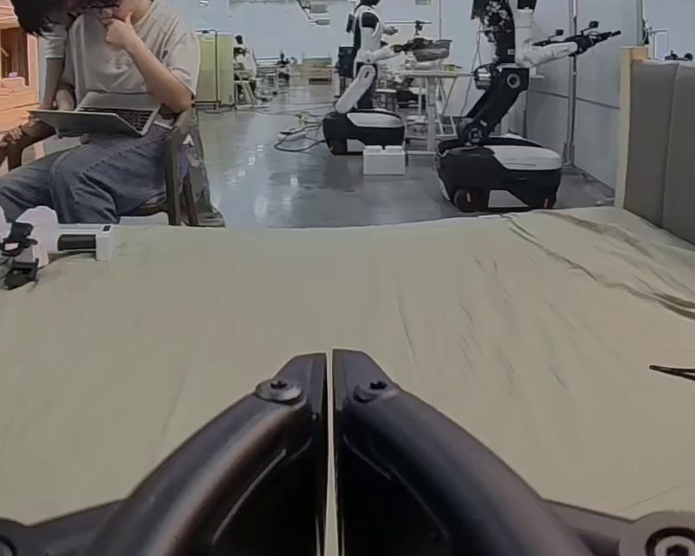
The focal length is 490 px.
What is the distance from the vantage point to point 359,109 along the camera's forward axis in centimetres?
424.7

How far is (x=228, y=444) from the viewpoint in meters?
0.08

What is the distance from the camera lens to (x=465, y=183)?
8.406ft

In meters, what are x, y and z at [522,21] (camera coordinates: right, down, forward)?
(0.930, -1.278, 2.160)

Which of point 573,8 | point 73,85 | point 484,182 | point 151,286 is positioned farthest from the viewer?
point 573,8

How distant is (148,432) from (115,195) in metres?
0.93

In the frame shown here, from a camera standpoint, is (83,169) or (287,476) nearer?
(287,476)

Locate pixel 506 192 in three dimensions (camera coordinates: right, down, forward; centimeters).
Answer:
(88.3, -44.4, 258.5)

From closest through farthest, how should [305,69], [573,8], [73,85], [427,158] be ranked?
1. [73,85]
2. [573,8]
3. [427,158]
4. [305,69]

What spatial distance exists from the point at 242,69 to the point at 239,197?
171.24 inches

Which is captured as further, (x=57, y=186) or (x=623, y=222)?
(x=57, y=186)

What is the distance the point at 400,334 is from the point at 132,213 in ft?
3.12

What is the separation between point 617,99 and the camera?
2499 mm

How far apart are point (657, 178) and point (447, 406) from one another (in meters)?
0.75

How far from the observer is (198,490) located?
0.218ft

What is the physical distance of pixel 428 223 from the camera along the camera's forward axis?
1.05 metres

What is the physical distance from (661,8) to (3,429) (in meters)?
9.70

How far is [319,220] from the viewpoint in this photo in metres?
2.65

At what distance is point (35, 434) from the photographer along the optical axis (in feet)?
1.41

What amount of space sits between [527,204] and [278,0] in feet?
19.78

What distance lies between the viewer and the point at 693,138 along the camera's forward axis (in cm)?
75.2

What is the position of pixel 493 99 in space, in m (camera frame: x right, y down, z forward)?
(0.829, -0.965, 2.508)
